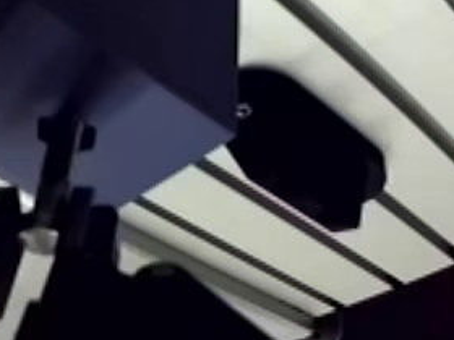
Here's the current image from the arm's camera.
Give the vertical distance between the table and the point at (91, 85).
about 7.1cm

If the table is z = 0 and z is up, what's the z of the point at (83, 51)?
about 7.0cm

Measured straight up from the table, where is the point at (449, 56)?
about 0.0cm

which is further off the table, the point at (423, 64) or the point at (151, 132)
the point at (151, 132)

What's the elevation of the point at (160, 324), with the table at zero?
about 14.4cm

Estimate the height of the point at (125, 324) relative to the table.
about 14.2cm

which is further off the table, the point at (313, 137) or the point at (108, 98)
the point at (108, 98)

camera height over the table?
about 19.2cm

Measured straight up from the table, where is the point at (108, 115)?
about 7.0cm

